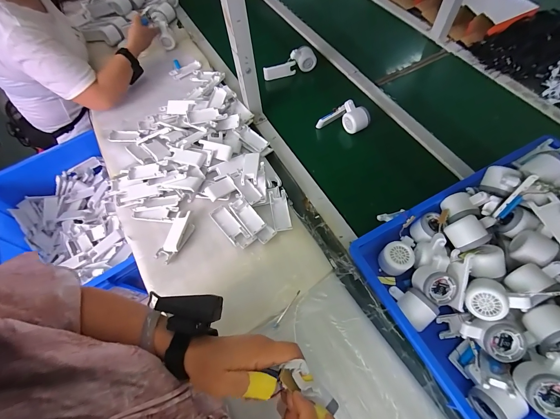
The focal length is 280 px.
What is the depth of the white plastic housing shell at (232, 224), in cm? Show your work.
Edge pixels: (214, 209), (248, 245)
True span ~ 11.1 cm
Span in pixels = sqrt((248 - 214)**2 + (245 - 209)**2) = 50 px
Distance from the camera = focal length * true span / span in pixels = 280 * 11.1 / 50 = 62.2 cm
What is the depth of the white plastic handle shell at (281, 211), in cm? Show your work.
Edge pixels: (276, 187), (283, 231)
True span ~ 10.3 cm
Span in pixels = sqrt((283 - 276)**2 + (231 - 187)**2) = 45 px
Distance from the camera = focal length * true span / span in pixels = 280 * 10.3 / 45 = 64.1 cm
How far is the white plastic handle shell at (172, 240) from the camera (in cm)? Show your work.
Edge pixels: (191, 211), (164, 261)
True span ~ 12.5 cm
Span in pixels = sqrt((191 - 164)**2 + (261 - 211)**2) = 57 px
Distance from the camera = focal length * true span / span in pixels = 280 * 12.5 / 57 = 61.4 cm
